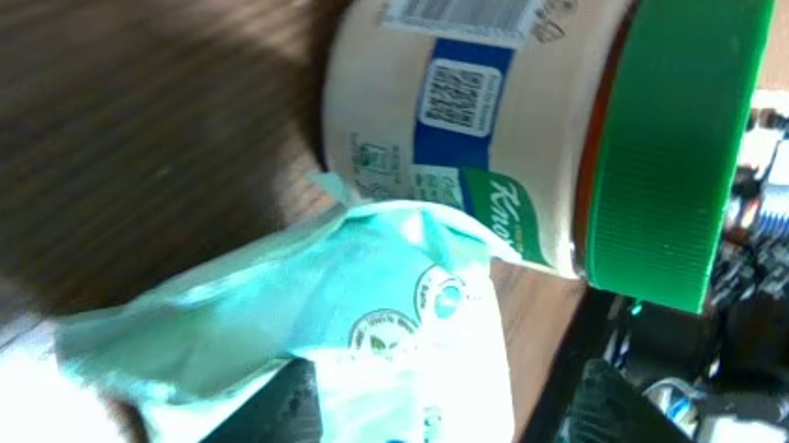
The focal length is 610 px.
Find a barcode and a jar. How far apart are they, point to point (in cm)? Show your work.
Barcode: pixel (488, 12), depth ≈ 11.4 cm
Jar: pixel (539, 90), depth ≈ 10.5 cm
Gap across the image ≈ 1.8 cm
Depth gap = 11.4 - 10.5 = 0.9 cm
Distance = sqrt(gap across the image^2 + depth gap^2) = sqrt(1.8^2 + 0.9^2) = 2.0 cm
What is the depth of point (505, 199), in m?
0.112
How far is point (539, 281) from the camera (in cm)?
33.8
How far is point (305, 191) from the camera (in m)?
0.135
